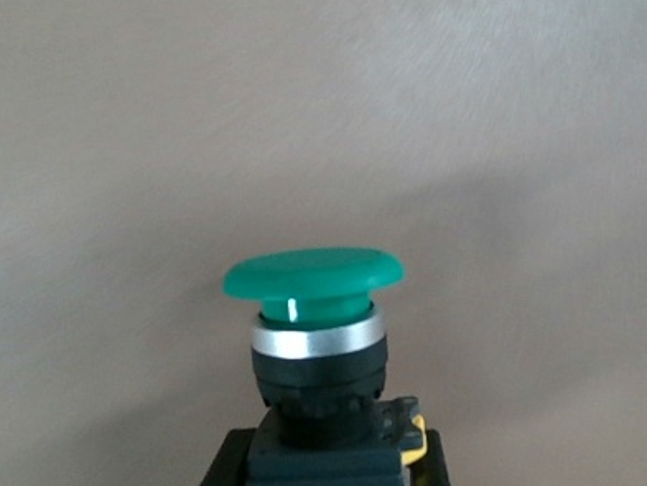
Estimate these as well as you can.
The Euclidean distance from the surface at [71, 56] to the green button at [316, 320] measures 5 inches.
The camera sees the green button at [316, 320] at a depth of 5 inches.
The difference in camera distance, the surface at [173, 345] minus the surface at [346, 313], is 3 inches.
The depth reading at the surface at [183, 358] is 8 inches.
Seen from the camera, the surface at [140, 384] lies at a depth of 8 inches.
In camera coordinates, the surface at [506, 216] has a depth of 7 inches.
